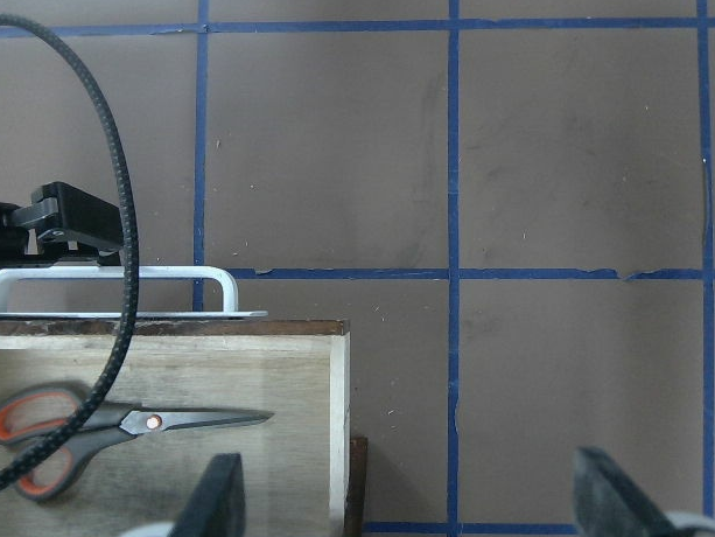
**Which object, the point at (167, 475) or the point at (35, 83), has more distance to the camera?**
The point at (35, 83).

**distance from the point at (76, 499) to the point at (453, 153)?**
0.419 m.

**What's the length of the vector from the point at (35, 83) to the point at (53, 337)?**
0.323 m.

